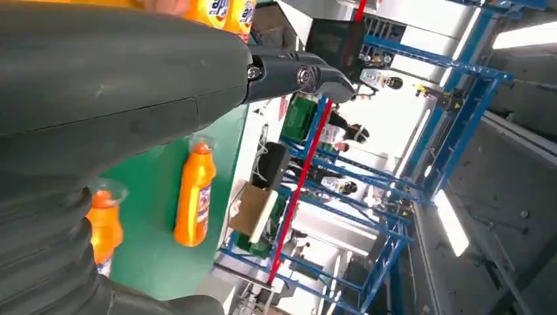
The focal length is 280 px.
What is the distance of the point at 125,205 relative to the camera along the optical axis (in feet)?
1.75
